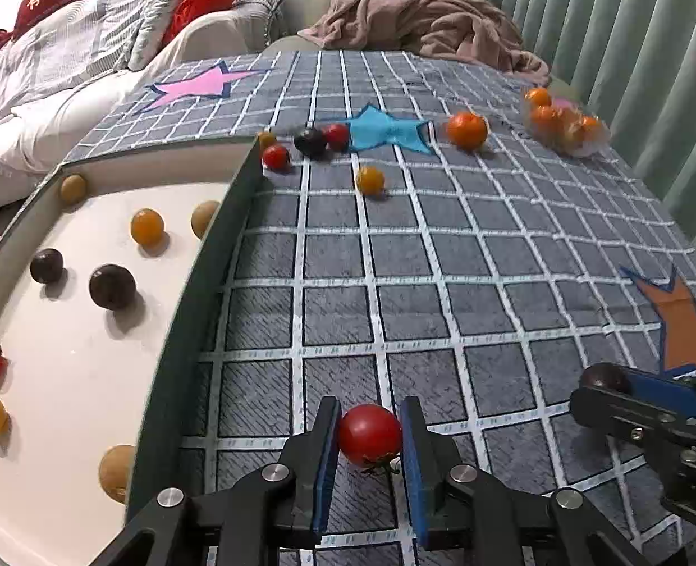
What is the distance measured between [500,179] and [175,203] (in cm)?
26.3

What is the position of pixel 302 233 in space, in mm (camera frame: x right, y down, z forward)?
(-28, -31, 213)

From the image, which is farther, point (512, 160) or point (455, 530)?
point (512, 160)

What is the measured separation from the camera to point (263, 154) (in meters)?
0.258

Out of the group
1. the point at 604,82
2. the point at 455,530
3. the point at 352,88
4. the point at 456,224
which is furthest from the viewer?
the point at 604,82

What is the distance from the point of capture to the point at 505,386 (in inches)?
5.94

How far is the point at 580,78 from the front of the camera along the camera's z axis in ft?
2.625

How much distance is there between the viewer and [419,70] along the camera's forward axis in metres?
0.485

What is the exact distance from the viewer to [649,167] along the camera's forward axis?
579mm

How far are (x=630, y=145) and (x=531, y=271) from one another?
852 mm

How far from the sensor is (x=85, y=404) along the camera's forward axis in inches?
5.11

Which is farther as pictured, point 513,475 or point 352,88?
point 352,88

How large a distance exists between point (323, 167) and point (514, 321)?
0.595 feet

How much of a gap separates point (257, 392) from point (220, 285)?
6.7 centimetres

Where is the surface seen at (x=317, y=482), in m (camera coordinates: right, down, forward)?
(-0.008, 0.047, 0.072)

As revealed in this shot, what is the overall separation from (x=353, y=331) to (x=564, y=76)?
50.91 inches

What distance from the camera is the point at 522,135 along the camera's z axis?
13.80 inches

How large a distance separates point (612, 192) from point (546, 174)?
0.099 metres

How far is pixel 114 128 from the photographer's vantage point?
1.152 feet

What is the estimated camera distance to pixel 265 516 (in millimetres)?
59

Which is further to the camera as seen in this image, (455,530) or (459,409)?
(459,409)

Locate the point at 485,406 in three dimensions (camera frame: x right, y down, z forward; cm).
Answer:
(6.4, 5.7, 14.4)

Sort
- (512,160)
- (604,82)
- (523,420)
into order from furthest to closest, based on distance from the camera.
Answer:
(604,82)
(512,160)
(523,420)
